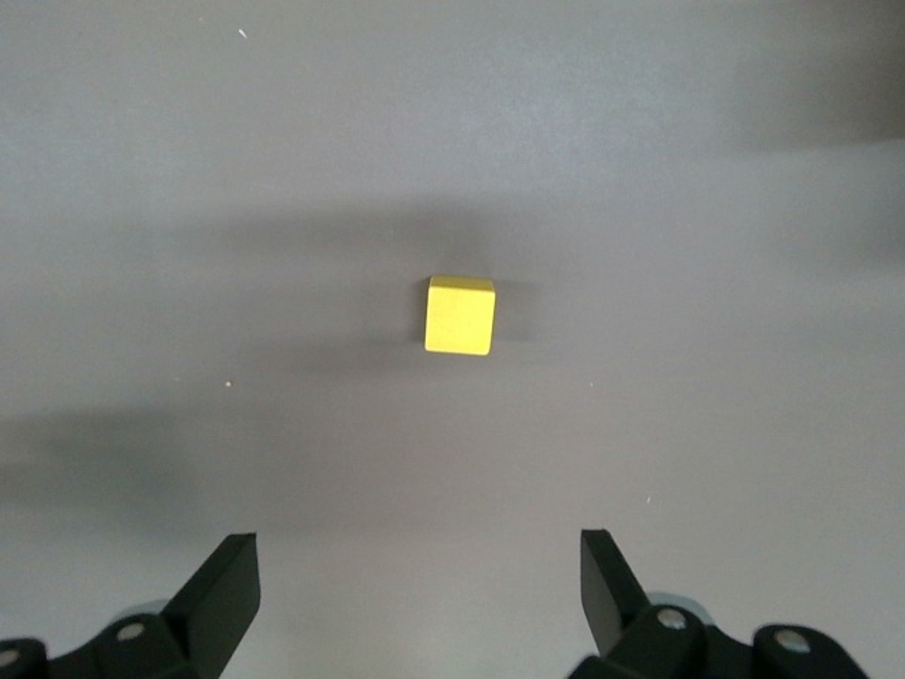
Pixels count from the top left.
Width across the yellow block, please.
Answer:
It's about 2.0 in across.
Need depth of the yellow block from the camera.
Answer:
Close to 16.3 in.
